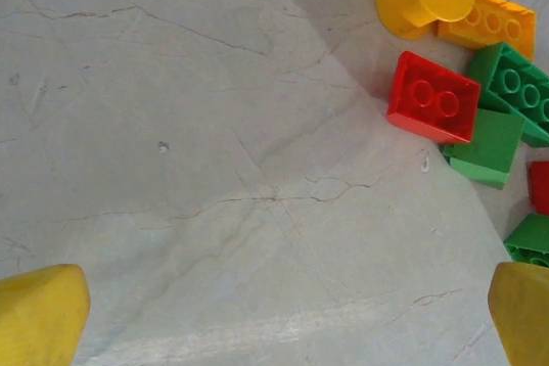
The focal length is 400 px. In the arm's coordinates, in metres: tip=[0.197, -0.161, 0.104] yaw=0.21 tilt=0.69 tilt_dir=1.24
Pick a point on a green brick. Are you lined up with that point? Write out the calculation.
Green brick: at (523, 92)
Spot straight below the gripper: (207, 240)
Gap right in the picture ~ 0.173 m
Gap up in the picture ~ 0.075 m
Picture right, in the arm's axes = (cos(yaw), sin(yaw)) = (cos(0.21), sin(0.21)) = (0.978, 0.208)
Picture up, in the arm's axes = (-sin(yaw), cos(yaw)) = (-0.208, 0.978)
Move = gap right * picture right + gap up * picture up = 0.173 * (0.978, 0.208) + 0.075 * (-0.208, 0.978) = (0.154, 0.109) m
Target = tip + move = (0.197, -0.161) + (0.154, 0.109) = (0.351, -0.052) m
Length of the move = sqrt(0.154**2 + 0.109**2) = 0.189 m
Lined up (within 0.02 m)? 0.189 >= 0.02, so no
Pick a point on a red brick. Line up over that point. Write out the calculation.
Red brick: at (433, 97)
Spot straight below the gripper: (207, 240)
Gap right in the picture ~ 0.104 m
Gap up in the picture ~ 0.066 m
Picture right, in the arm's axes = (cos(yaw), sin(yaw)) = (cos(0.21), sin(0.21)) = (0.978, 0.208)
Picture up, in the arm's axes = (-sin(yaw), cos(yaw)) = (-0.208, 0.978)
Move = gap right * picture right + gap up * picture up = 0.104 * (0.978, 0.208) + 0.066 * (-0.208, 0.978) = (0.088, 0.086) m
Target = tip + move = (0.197, -0.161) + (0.088, 0.086) = (0.285, -0.075) m
Length of the move = sqrt(0.088**2 + 0.086**2) = 0.123 m
Already lined up (within 0.02 m)? 0.123 >= 0.02, so no
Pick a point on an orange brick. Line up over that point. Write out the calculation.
Orange brick: at (487, 20)
Spot straight below the gripper: (207, 240)
Gap right in the picture ~ 0.155 m
Gap up in the picture ~ 0.116 m
Picture right, in the arm's axes = (cos(yaw), sin(yaw)) = (cos(0.21), sin(0.21)) = (0.978, 0.208)
Picture up, in the arm's axes = (-sin(yaw), cos(yaw)) = (-0.208, 0.978)
Move = gap right * picture right + gap up * picture up = 0.155 * (0.978, 0.208) + 0.116 * (-0.208, 0.978) = (0.127, 0.146) m
Target = tip + move = (0.197, -0.161) + (0.127, 0.146) = (0.324, -0.015) m
Length of the move = sqrt(0.127**2 + 0.146**2) = 0.194 m
Already lined up (within 0.02 m)? 0.194 >= 0.02, so no
